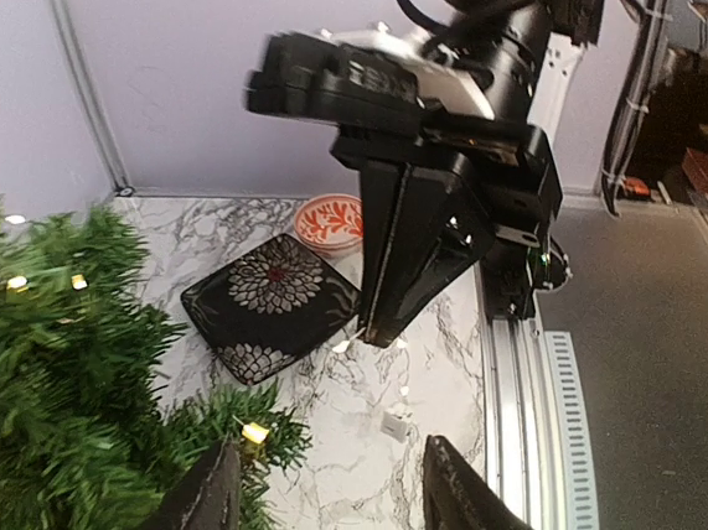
Homework: in the wrist camera image, how far above or below the gripper axis is the tree? (Unit: inches) Answer in a sentence. Answer: To bring the jaws onto the tree vertically in the wrist view, the gripper should travel 1.9 in down.
Left or right: where is the tree relative to the jaws? Answer in a sentence. Answer: With the gripper as reference, the tree sits to the left.
how far do I still have to push forward to be even with the tree
(Unit: inches) Answer in a sentence. Answer: The along-axis distance from the fingertips to the tree works out to 1.2 in.
